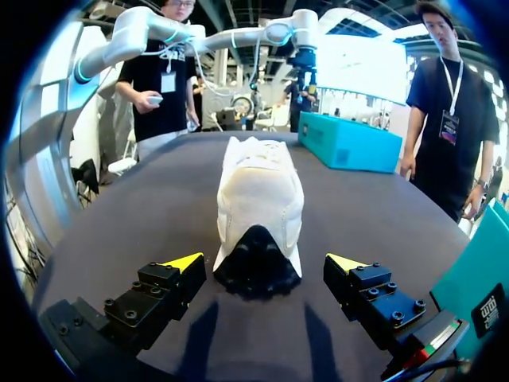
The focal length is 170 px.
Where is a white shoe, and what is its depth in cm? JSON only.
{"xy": [260, 192], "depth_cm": 11.1}
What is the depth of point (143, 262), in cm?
15.8
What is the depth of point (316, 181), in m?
0.38
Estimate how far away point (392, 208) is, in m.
0.29
